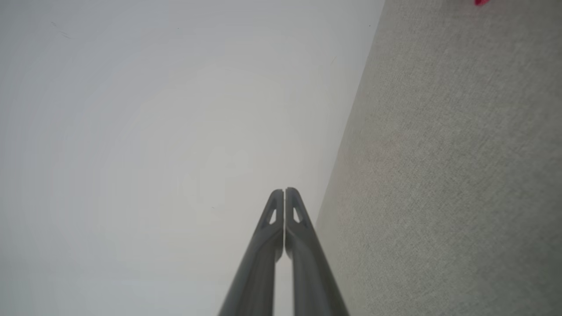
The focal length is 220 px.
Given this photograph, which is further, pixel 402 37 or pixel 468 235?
pixel 402 37

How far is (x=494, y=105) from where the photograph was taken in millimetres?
126

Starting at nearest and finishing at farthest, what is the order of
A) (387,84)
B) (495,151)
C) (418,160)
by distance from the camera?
(495,151), (418,160), (387,84)

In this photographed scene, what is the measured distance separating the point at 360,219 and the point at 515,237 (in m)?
0.179

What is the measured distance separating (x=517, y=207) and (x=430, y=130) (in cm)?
8.2

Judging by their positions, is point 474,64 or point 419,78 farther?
point 419,78

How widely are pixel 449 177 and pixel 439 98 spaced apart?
0.208 feet

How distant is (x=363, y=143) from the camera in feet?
0.978

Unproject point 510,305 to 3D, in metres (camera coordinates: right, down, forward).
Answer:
(0.129, 0.083, 0.113)

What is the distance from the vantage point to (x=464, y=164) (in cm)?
14.4

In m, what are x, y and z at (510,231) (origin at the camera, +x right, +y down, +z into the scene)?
(0.129, 0.041, 0.115)

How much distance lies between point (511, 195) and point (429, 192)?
0.195ft

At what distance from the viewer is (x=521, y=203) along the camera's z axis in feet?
0.363

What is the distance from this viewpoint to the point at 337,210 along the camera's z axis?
1.240 feet

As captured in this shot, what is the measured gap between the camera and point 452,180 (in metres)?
0.153

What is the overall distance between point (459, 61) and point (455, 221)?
11.7cm

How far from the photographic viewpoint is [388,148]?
236 mm

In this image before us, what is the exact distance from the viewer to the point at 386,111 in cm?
24.8

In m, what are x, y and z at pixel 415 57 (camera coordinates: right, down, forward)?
(0.129, -0.098, 0.204)

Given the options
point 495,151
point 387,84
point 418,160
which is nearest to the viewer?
point 495,151

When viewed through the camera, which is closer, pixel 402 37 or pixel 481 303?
pixel 481 303

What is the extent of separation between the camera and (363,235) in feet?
0.893

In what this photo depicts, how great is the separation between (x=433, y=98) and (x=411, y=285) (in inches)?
6.44
